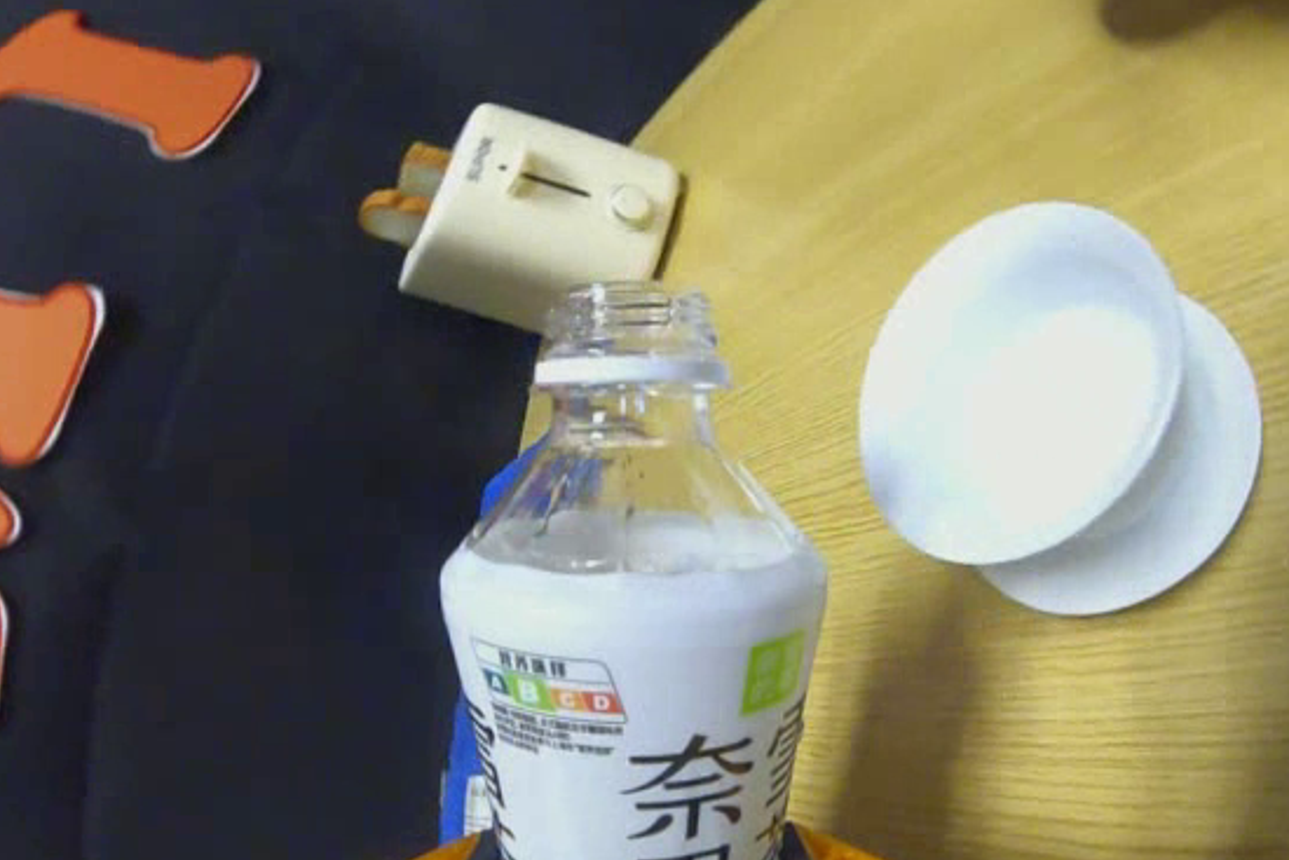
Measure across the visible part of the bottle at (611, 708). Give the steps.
Actual size ≈ 5.0 cm
Edge pixels: (461, 687), (800, 735)
Size in pixels = √((800 - 461)² + (735 - 687)²) = 342 px
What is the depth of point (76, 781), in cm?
42.6
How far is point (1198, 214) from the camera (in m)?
0.16
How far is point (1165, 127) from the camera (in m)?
0.17
